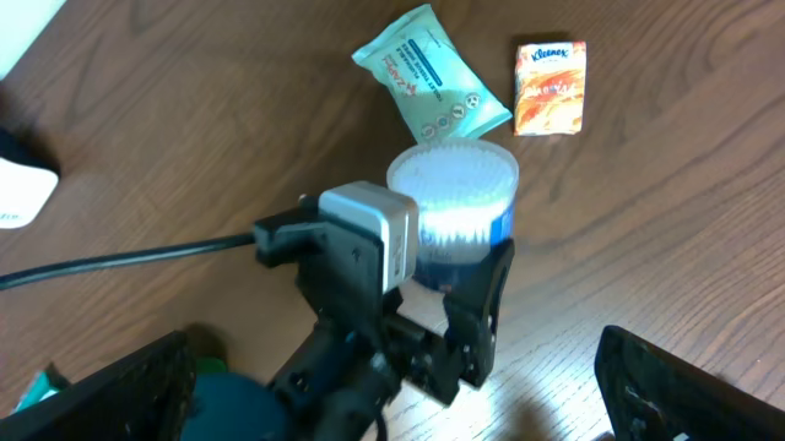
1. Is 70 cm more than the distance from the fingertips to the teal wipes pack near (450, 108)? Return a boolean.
true
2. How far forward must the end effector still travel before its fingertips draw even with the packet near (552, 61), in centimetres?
27.8
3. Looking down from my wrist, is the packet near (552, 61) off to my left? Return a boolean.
false
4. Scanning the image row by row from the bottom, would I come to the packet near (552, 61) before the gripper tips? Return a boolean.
false
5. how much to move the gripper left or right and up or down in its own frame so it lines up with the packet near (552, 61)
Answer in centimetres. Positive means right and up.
(13.2, 5.4)
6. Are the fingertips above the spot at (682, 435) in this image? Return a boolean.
true
